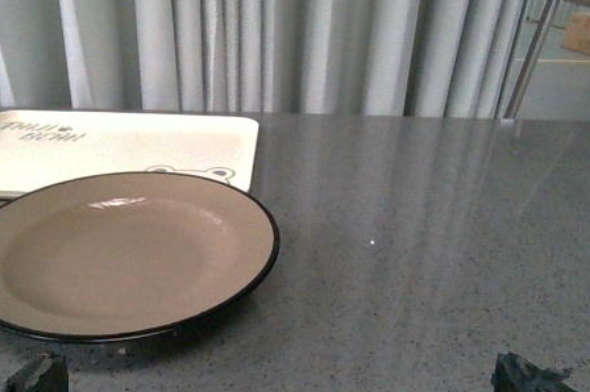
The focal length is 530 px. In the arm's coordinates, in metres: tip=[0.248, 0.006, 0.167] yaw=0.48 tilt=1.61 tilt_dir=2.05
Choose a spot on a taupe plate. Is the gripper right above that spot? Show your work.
Taupe plate: pixel (119, 255)
Where the gripper would land: below the image
Offset right in the image ≈ -0.096 m
Offset up in the image ≈ 0.275 m
Image right, in the arm's axes = (cos(yaw), sin(yaw)) = (cos(0.48), sin(0.48)) = (0.887, 0.462)
Image up, in the arm's axes = (-sin(yaw), cos(yaw)) = (-0.462, 0.887)
Move = offset right · image right + offset up · image up = -0.096 · (0.887, 0.462) + 0.275 · (-0.462, 0.887) = (-0.212, 0.200) m
Goal = tip + move = (0.248, 0.006) + (-0.212, 0.200) = (0.036, 0.206) m
Length of the move = √((-0.212)² + 0.200²) = 0.291 m
Lined up (within 0.02 m)? 0.291 ≥ 0.02, so no
